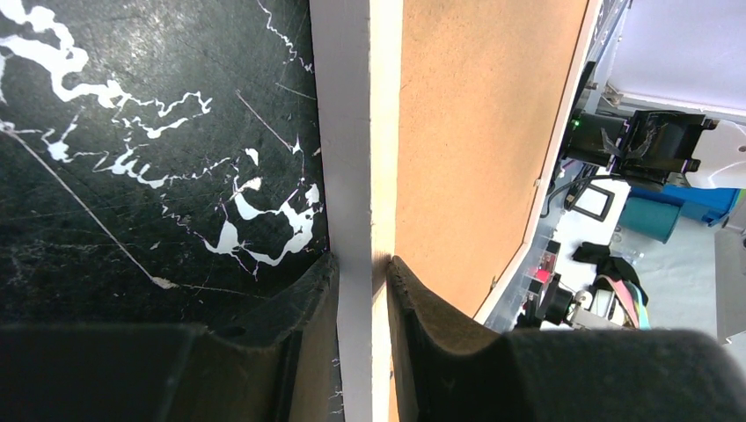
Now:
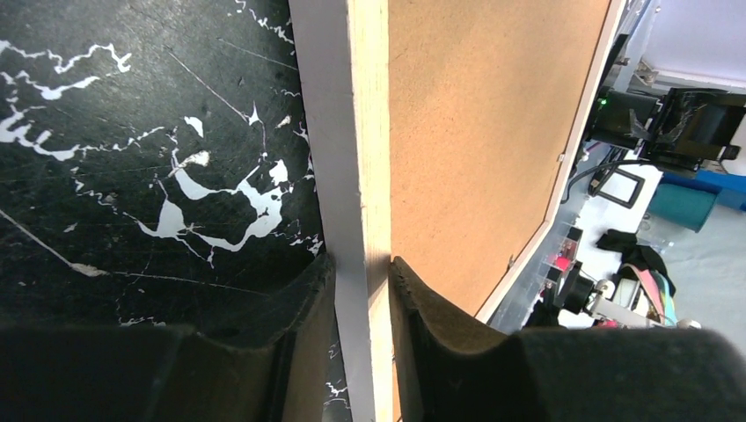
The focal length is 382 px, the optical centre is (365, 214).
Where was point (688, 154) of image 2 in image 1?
[655, 167]
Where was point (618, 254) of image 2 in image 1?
[593, 266]
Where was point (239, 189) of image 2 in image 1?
[281, 210]
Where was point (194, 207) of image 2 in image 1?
[247, 226]
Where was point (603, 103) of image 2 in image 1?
[576, 124]
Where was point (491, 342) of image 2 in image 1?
on the gripper
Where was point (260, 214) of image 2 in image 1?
[296, 231]
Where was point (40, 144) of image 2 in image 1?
[141, 175]
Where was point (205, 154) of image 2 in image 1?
[258, 180]
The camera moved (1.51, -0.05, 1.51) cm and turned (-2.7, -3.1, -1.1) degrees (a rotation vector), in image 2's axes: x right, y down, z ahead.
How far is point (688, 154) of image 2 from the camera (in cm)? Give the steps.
Same point in image 1: (655, 167)
Lens distortion: small
Without the rotation = (655, 167) rotated by (2.7, 3.1, 1.1) degrees = (692, 152)
Parallax in x = 692 − 688 = 4 px, too small to triangulate
Depth ≈ 39.9 cm
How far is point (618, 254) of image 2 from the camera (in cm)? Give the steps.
Same point in image 1: (593, 266)
Lens distortion: small
Without the rotation = (593, 266) rotated by (2.7, 3.1, 1.1) degrees = (620, 254)
Parallax in x = 620 − 618 = 2 px, too small to triangulate
Depth ≈ 208.2 cm
